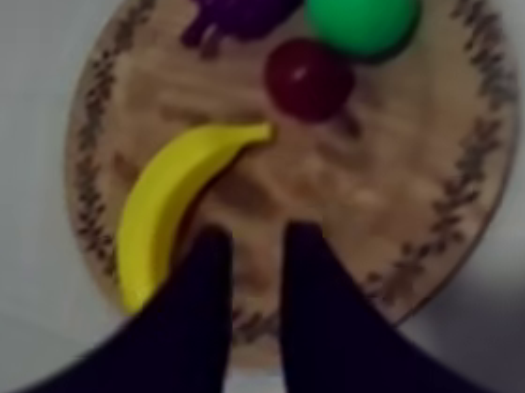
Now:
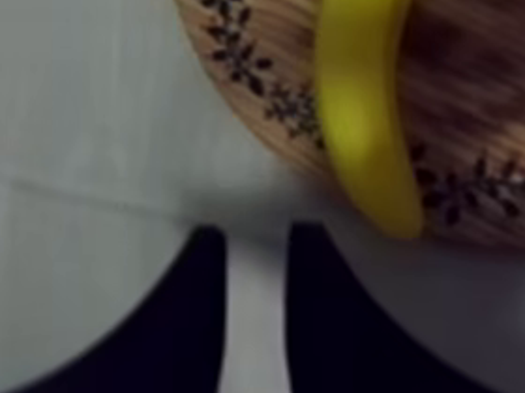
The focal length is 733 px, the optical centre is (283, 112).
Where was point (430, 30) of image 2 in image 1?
[203, 227]
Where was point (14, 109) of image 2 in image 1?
out of view
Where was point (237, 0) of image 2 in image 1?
[98, 199]
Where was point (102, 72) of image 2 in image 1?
[22, 237]
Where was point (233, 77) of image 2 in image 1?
[90, 247]
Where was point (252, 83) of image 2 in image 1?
[99, 252]
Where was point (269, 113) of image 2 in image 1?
[106, 271]
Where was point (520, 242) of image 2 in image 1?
[236, 364]
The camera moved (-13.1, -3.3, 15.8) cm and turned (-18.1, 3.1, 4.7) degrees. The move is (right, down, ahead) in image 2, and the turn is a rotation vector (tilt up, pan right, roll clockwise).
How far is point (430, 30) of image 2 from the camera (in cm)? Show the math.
Match in image 1: (203, 227)
Lens distortion: small
Without the rotation = (203, 227) rotated by (18.1, -3.1, -4.7) degrees = (163, 2)
Shift in x = 163 − 430 = -267 px
Pixels from centre = 163 − 283 = -120 px
Depth = (focal length × move right − pixels from centre × move ahead) / shift = (733 × (-13.1) − (-120) × 15.8) / (-267) = (-9602.3 − (-1896)) / (-267) = -7706.3 / (-267) = 28.9 cm
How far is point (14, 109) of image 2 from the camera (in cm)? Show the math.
Match in image 1: out of view, so can't triangulate
Depth by eye ≈ 36.7 cm
